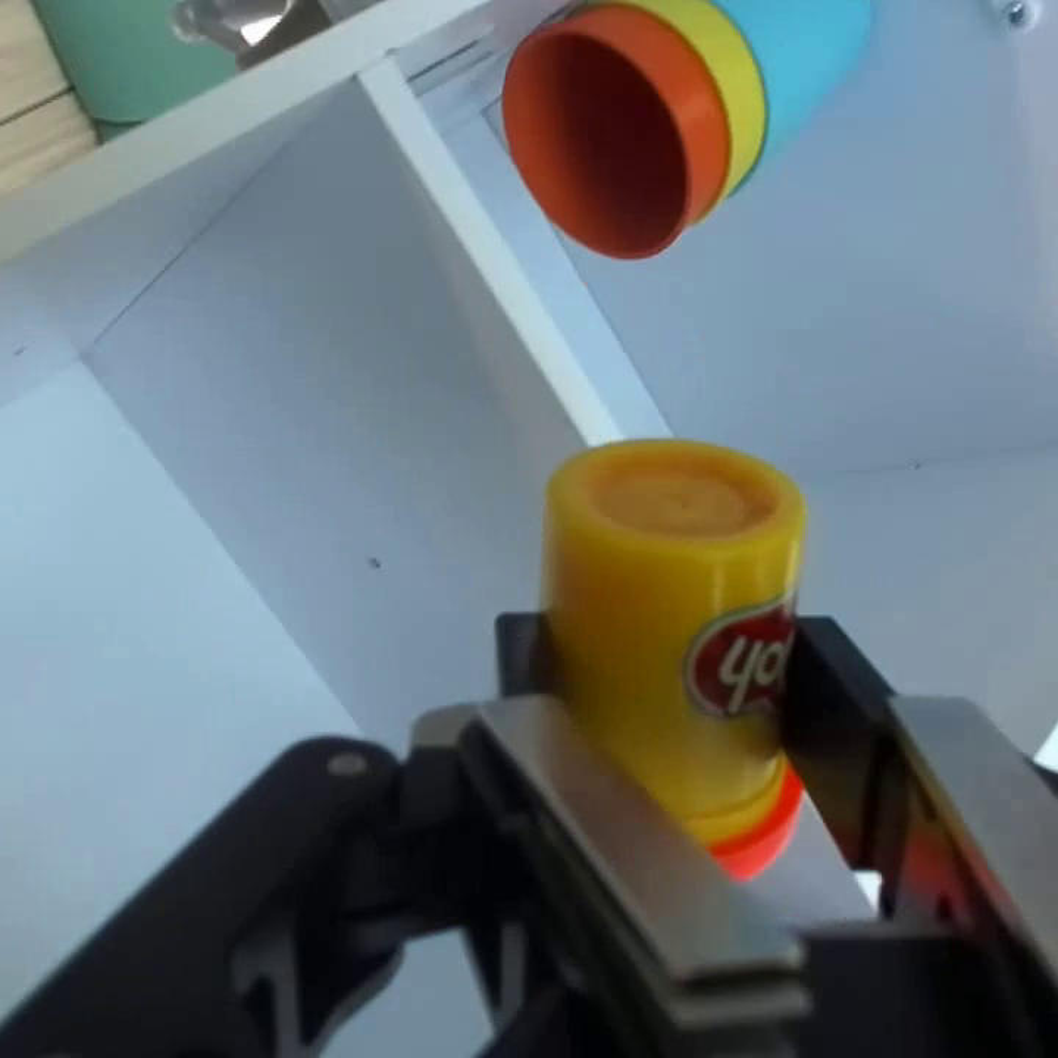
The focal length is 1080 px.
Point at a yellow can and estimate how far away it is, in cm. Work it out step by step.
Location: (676, 512)
Opposite edges: (554, 656), (785, 660)
Span in the image = √((785 - 554)² + (660 - 656)²) = 231 px
Actual span ≈ 3.2 cm
Depth = focal length × actual span / span in the image = 1080 × 3.2 / 231 = 15.0 cm
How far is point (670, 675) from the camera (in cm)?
14.2
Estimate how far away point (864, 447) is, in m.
0.508
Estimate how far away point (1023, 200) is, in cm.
38.3
